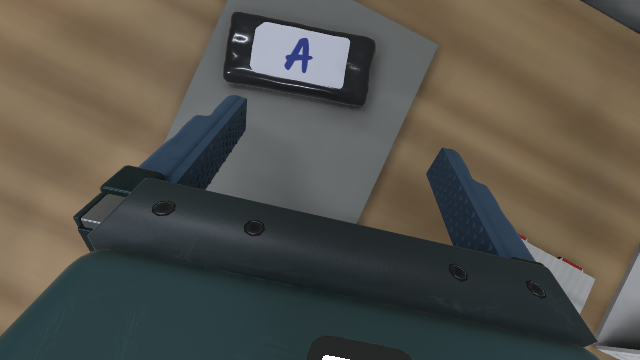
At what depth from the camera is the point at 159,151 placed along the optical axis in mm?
92

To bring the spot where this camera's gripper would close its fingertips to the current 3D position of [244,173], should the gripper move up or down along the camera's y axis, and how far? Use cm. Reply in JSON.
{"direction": "down", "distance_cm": 1.9}

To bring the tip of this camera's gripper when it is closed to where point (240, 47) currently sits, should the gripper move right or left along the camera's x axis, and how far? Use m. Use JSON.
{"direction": "left", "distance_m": 0.068}

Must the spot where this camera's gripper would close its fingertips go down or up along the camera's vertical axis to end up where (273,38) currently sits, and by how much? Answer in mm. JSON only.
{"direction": "up", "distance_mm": 74}

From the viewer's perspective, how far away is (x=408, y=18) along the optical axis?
0.212 m

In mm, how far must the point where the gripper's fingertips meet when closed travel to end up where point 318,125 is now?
56

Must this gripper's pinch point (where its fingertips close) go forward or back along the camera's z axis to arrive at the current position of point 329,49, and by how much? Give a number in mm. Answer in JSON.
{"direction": "forward", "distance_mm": 33}

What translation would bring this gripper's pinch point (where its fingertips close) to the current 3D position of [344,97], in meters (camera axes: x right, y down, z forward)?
(0.005, -0.035, 0.038)

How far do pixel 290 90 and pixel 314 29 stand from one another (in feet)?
0.147

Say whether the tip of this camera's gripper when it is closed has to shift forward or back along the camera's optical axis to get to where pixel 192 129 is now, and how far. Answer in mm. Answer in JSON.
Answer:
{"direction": "back", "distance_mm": 44}

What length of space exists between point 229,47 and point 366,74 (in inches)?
3.85

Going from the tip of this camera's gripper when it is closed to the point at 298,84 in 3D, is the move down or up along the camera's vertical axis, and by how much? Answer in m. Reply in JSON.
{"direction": "up", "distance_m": 0.043}

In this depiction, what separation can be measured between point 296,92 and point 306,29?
0.043 metres

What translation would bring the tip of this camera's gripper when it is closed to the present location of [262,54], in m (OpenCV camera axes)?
(-0.053, -0.063, 0.030)

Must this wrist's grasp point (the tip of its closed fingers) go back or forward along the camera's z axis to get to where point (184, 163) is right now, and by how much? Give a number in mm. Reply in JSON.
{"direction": "back", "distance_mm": 59}

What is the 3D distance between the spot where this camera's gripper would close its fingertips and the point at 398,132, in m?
0.076

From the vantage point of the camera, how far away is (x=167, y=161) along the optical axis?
8.8 centimetres

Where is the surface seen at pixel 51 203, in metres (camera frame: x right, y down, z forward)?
(-0.206, 0.018, 0.200)

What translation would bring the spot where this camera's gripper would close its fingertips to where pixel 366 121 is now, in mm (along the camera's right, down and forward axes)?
(24, -22, 54)

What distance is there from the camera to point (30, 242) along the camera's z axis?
200mm
